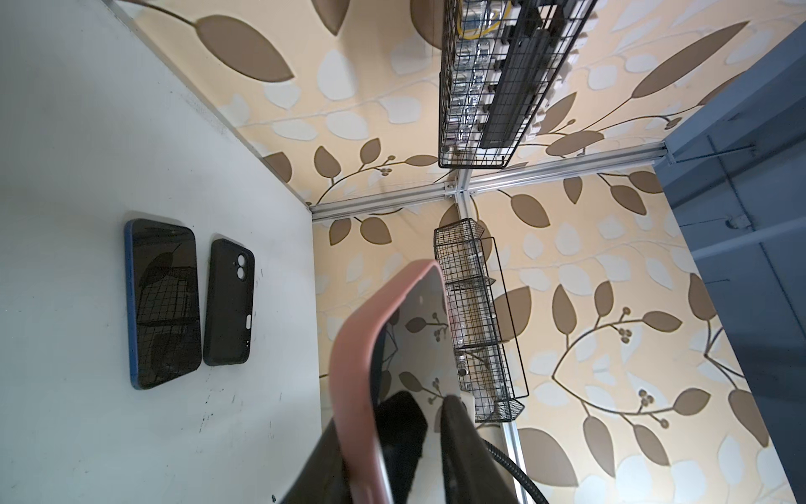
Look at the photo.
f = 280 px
Query: Sideways distance, fingertips to the blue-edged phone at pixel [163, 300]?
1: right: 9.3 inches 2: left: 9.3 inches
Result: 2
Query: How far forward must the end effector still travel before its fingertips draw even with the empty black case at pixel [228, 300]?
1: 22.4 inches 2: 9.8 inches 3: 14.8 inches
Result: 2
Query: If the end effector travels 4 inches straight along where it's pointed, does it stop short of the blue-edged phone at pixel [163, 300]?
1: No 2: Yes
Result: 2
Query: How far do I need to slide sideways to line up with the empty black case at pixel [228, 300]?
1: right: 9.0 inches 2: left: 9.0 inches
Result: 2
